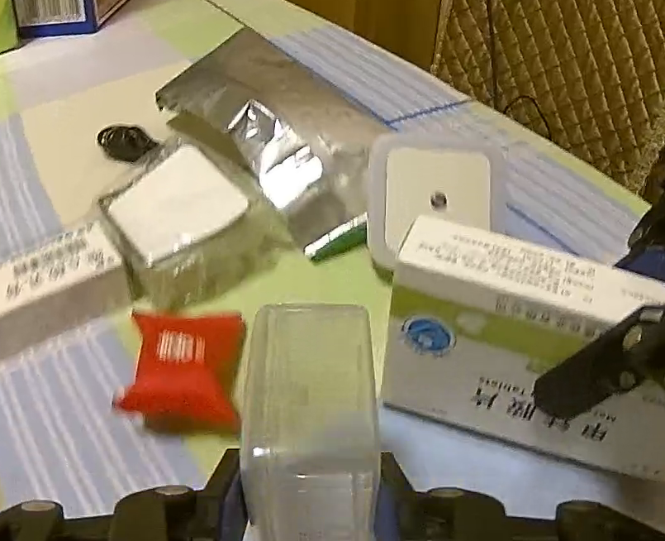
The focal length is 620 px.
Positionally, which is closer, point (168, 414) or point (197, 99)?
point (168, 414)

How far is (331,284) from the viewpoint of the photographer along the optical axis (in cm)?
29.0

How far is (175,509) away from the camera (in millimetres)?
97

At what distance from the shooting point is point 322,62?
1.562 feet

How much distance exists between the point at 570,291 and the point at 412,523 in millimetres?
106

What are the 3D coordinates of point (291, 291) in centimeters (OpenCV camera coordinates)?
(-1.9, 1.0, 28.7)

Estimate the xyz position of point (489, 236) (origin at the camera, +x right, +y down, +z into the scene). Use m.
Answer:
(0.050, -0.011, 0.193)

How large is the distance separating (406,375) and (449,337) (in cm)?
2.6

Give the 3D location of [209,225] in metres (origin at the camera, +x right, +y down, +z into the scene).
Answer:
(-0.055, -0.020, 0.272)

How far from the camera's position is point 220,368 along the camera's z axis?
23.2 cm

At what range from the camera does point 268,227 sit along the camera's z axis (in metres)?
0.30

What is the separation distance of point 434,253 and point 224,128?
0.18 metres

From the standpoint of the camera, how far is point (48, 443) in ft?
0.71

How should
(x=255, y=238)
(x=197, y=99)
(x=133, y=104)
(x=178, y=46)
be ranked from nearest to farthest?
(x=255, y=238)
(x=197, y=99)
(x=133, y=104)
(x=178, y=46)

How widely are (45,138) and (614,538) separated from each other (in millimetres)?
412

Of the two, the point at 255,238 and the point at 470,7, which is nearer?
the point at 255,238

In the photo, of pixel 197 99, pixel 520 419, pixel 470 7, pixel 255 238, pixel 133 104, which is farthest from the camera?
pixel 470 7

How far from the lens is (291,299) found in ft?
0.93

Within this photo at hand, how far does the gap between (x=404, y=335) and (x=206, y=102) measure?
20.0 cm

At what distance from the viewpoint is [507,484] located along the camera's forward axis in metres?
0.21

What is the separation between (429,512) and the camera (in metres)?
0.10

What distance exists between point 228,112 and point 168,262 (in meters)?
0.11

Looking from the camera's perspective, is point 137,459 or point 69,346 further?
point 69,346
